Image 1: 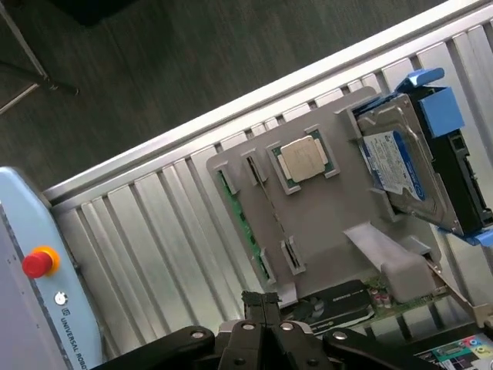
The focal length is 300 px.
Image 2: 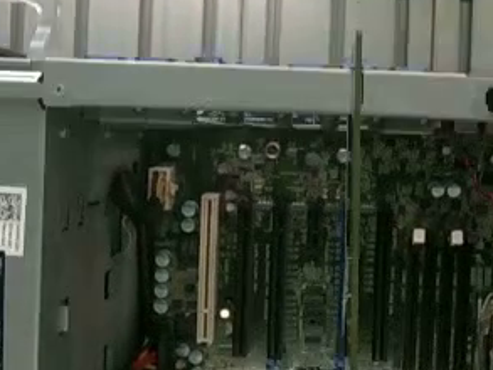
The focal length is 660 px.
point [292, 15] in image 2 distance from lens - 40.6 centimetres.
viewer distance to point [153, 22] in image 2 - 41.4 centimetres.
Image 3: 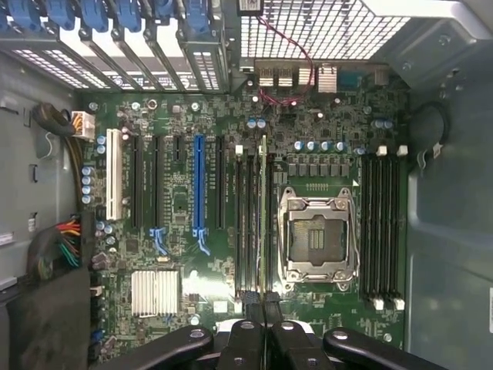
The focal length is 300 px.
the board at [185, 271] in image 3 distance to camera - 30.0 centimetres.
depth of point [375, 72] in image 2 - 23.8 centimetres.
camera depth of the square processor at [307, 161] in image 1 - 33.3 centimetres.
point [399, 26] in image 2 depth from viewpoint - 40.1 centimetres.
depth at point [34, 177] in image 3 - 24.0 centimetres.
